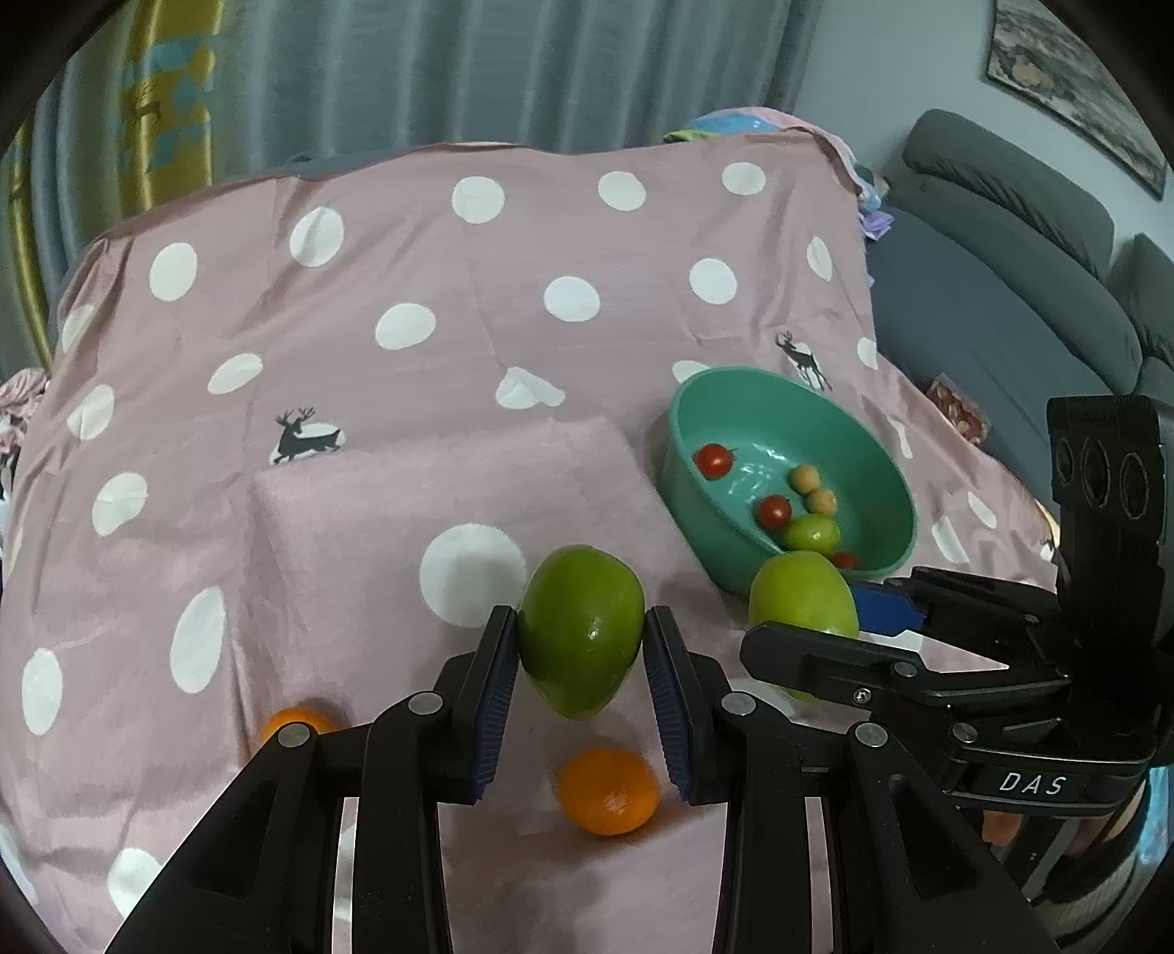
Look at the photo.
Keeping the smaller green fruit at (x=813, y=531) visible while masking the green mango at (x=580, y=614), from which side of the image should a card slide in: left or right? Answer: left
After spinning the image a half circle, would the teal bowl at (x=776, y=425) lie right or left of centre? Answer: left
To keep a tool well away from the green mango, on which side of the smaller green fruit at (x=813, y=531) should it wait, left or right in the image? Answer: right
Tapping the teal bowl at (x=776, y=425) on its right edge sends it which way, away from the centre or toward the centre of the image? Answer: toward the centre
